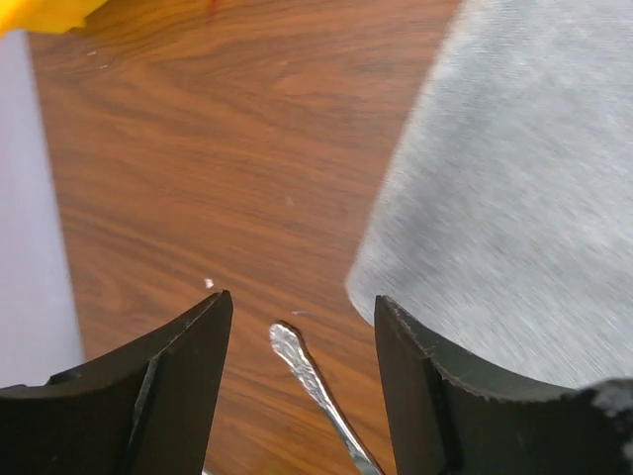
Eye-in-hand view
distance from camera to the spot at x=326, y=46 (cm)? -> 20.4 cm
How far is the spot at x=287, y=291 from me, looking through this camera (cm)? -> 26.4 cm
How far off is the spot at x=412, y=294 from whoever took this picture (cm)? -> 21.5 cm
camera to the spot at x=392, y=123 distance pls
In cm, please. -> 19.7 cm
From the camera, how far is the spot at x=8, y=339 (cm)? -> 42.3 cm
